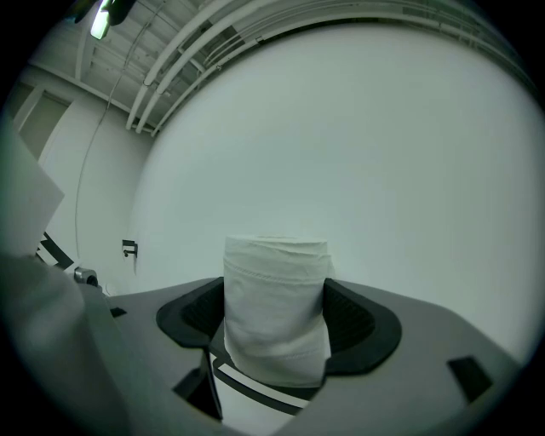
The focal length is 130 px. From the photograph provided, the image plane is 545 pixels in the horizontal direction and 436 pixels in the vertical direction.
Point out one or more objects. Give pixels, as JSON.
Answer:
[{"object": "roll", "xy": [277, 306]}]

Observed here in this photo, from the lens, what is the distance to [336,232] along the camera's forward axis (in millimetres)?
151

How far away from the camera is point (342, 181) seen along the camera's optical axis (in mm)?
158

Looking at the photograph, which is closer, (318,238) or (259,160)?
(318,238)

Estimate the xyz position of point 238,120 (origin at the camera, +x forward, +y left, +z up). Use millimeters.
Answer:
(308, 101, 272)

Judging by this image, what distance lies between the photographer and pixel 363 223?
0.451 ft

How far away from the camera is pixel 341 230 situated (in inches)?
5.83

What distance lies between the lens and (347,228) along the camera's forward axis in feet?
0.476

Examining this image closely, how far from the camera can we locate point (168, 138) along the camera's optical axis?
0.771 m

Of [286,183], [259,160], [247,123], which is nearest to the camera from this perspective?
[286,183]

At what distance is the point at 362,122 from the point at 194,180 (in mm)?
420

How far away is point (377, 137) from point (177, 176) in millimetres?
595

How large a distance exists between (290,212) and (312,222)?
0.035 m

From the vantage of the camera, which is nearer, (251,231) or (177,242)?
(251,231)

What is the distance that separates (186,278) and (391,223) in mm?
424

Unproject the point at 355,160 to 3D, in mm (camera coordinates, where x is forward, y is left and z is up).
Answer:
(153, -114, 78)

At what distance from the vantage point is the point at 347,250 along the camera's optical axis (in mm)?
141

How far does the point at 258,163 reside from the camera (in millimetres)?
234
